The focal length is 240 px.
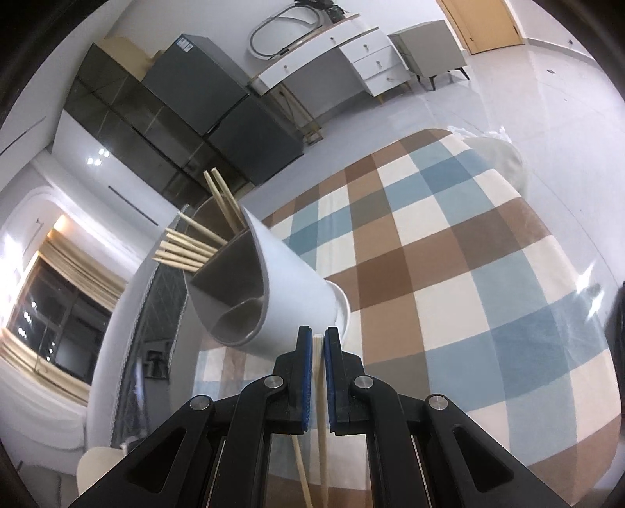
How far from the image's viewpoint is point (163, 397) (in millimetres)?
148

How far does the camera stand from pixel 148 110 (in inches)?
48.84

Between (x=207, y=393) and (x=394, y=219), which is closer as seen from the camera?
(x=394, y=219)

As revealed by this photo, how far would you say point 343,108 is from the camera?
5.912 feet

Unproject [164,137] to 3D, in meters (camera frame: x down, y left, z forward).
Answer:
(-1.107, 1.271, 1.459)

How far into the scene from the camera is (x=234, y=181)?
190.9 cm

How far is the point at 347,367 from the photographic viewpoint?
92mm

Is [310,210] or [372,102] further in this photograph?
[372,102]

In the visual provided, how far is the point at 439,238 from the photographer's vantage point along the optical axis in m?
0.243

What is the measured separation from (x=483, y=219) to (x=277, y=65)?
167.0 centimetres

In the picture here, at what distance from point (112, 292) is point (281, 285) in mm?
4440

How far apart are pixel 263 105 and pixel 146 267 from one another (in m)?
1.293

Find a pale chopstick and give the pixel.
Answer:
(321, 410)

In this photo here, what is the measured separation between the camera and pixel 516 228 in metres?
0.184

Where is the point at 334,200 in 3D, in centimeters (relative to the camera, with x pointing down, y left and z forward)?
(-12.4, -2.9, 40.9)

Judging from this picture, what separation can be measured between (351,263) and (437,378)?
177 millimetres

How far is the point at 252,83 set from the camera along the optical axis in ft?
4.073

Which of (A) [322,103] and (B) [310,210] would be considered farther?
(A) [322,103]

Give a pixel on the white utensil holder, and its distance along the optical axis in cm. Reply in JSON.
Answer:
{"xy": [289, 289], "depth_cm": 19.0}
